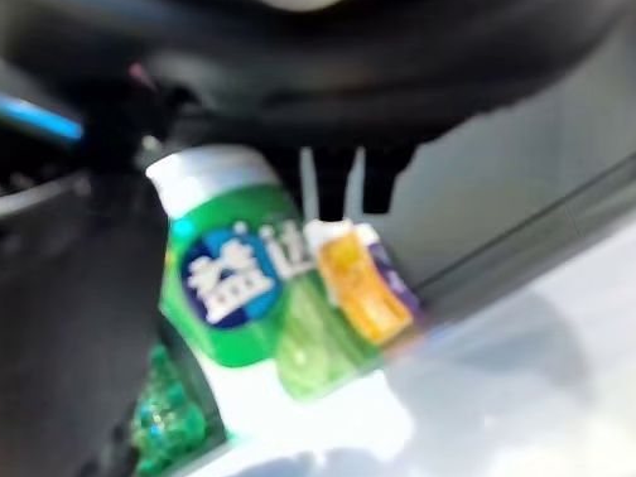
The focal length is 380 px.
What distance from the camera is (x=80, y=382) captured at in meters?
0.062

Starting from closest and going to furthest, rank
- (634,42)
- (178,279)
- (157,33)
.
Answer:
(157,33)
(178,279)
(634,42)

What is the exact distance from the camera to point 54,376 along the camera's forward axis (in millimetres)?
59

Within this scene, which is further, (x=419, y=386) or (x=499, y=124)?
(x=499, y=124)

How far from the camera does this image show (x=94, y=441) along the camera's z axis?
0.070 m

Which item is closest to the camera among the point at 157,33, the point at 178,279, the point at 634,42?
the point at 157,33

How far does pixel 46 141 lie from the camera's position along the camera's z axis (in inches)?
2.08

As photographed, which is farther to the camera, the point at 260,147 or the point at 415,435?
the point at 260,147

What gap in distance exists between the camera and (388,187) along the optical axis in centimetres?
13.5

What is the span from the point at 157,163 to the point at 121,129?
0.025 meters

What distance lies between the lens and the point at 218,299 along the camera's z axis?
8.7cm

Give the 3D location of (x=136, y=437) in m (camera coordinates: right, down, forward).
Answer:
(-0.134, 0.147, 0.288)

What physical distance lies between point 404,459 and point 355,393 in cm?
1.4

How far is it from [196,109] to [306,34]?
0.081 ft

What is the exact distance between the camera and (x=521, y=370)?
61 mm

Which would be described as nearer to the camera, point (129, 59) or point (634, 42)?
point (129, 59)

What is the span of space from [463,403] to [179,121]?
6.9 cm

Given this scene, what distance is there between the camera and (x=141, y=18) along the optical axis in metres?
0.046

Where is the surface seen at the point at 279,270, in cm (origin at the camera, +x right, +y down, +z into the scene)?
(-0.9, 0.7, 8.9)

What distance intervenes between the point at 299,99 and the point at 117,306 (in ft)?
0.147

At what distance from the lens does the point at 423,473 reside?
0.216 feet

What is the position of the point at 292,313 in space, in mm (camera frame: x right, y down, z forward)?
(-6, 18, 92)

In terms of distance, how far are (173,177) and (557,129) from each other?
0.852ft
